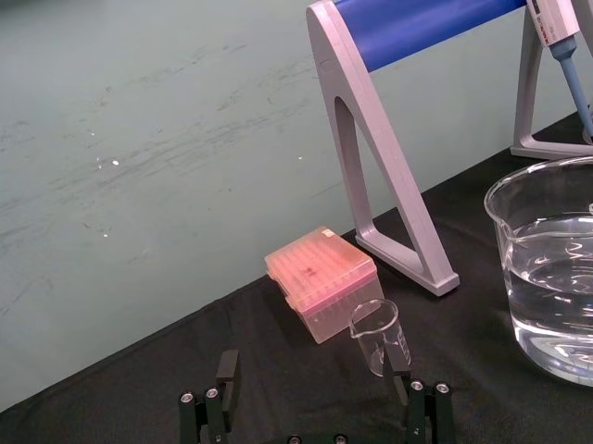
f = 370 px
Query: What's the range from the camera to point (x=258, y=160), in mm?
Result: 653 mm
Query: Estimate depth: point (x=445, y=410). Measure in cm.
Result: 13.5 cm
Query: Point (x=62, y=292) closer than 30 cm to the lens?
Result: no
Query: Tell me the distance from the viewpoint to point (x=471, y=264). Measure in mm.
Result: 320 mm
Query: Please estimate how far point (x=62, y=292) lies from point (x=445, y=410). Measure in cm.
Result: 67.4 cm
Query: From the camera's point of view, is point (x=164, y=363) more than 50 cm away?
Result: no
